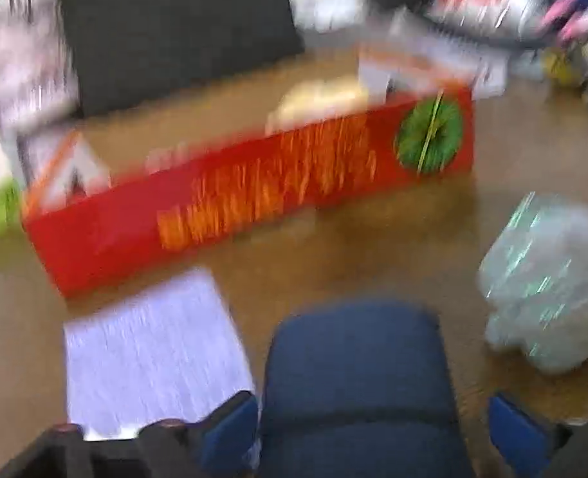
Please report the distance between the lens and point x=472, y=421.
Options: 18.9 inches | 6.6 inches | 11.1 inches | 3.9 inches
6.6 inches

Which one is closer to the lens, point x=542, y=379 or point x=165, y=29, in this image?
Options: point x=542, y=379 | point x=165, y=29
point x=542, y=379

which of point x=522, y=393 and point x=76, y=161 does the camera see from farther away
Options: point x=522, y=393 | point x=76, y=161
point x=76, y=161

the depth at point x=137, y=370?
Options: 16.6 inches | 9.2 inches | 5.1 inches | 2.8 inches
9.2 inches

Depth estimate for point x=174, y=349, please.
Options: 2.0 inches | 4.4 inches | 9.5 inches | 20.6 inches
9.5 inches

